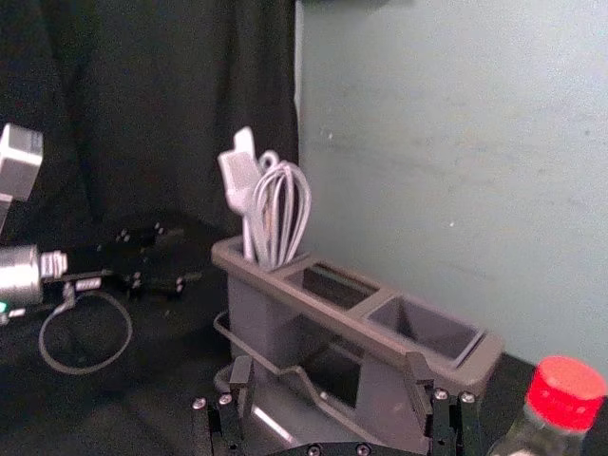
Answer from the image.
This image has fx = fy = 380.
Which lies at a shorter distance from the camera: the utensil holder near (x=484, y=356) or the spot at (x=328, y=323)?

The utensil holder near (x=484, y=356), I think.

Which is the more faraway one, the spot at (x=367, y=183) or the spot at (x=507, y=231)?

Farther: the spot at (x=367, y=183)

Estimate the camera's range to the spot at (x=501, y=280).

0.735 meters.

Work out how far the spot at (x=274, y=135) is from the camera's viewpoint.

Estimated at 0.921 meters.

